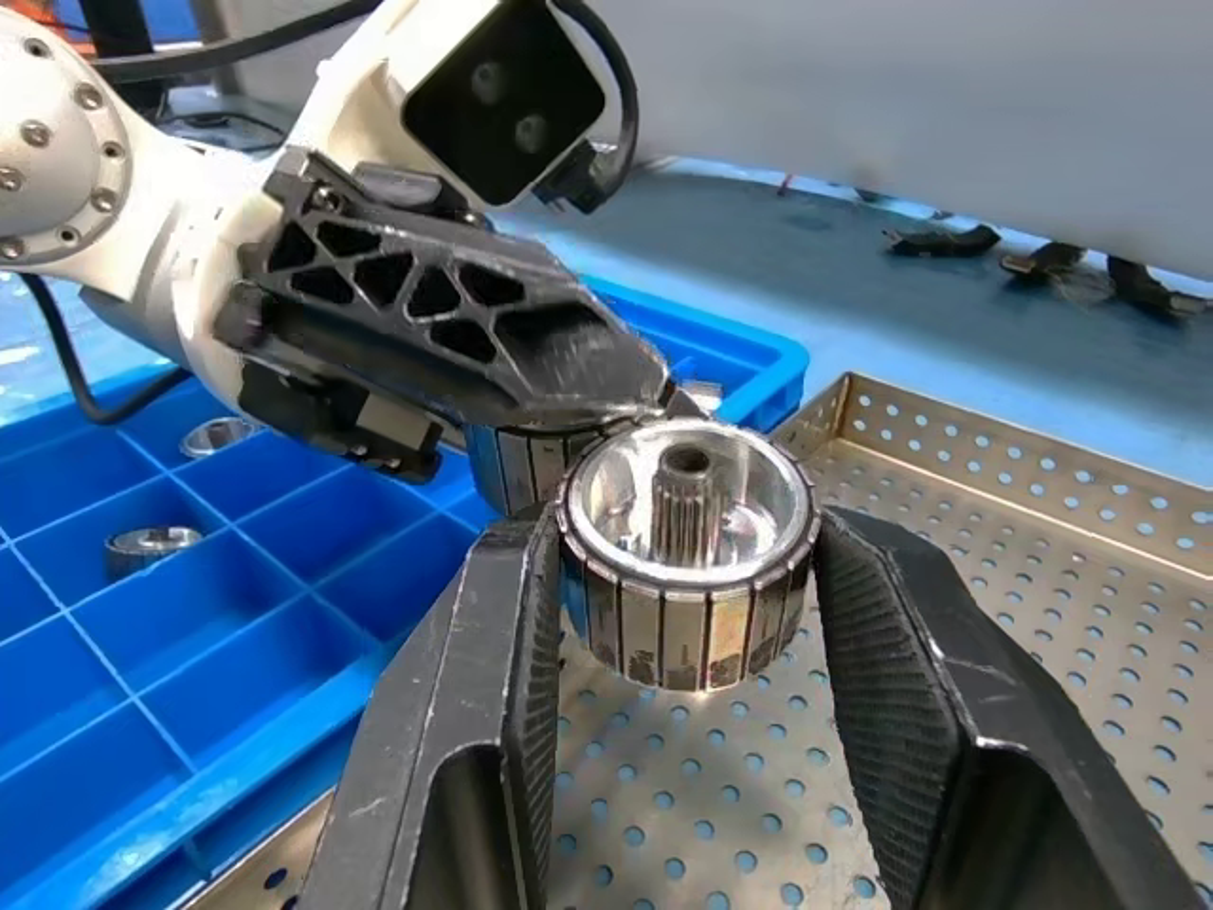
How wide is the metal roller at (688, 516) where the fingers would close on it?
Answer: The metal roller at (688, 516) is approximately 2.9cm in width.
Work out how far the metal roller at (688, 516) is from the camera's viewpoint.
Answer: Looking through the camera, the metal roller at (688, 516) is about 9.1cm away.
